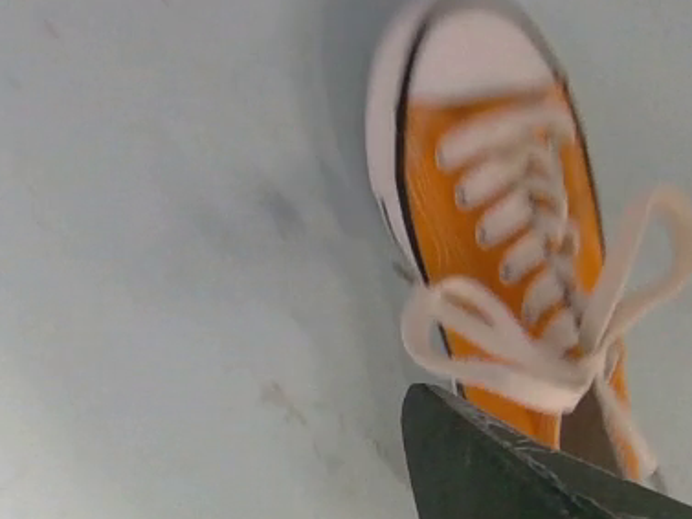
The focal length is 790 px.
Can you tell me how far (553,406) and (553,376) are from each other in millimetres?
11

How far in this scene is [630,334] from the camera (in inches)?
15.26

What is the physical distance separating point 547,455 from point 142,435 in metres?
0.26

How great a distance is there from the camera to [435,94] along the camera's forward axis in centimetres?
32.6

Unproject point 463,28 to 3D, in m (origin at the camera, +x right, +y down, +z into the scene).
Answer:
(0.044, -0.091, 0.334)

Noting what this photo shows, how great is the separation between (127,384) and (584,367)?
182 millimetres

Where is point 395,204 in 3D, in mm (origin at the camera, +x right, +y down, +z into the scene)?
(19, -23, 344)

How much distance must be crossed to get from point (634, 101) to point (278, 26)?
165 millimetres

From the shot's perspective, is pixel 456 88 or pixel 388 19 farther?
pixel 388 19

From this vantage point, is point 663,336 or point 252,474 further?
point 663,336

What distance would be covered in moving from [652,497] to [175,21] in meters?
0.30

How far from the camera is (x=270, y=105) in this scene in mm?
356

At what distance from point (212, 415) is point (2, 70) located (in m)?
0.18

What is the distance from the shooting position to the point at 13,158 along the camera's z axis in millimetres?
328

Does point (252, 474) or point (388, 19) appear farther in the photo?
point (388, 19)

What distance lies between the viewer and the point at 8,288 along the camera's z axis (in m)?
0.32

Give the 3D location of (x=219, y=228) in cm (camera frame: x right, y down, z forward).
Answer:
(-5.7, -1.4, 34.7)

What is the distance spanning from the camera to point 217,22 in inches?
13.87

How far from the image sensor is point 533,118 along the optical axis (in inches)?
12.98

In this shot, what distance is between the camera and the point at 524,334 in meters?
0.32

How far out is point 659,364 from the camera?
390 millimetres
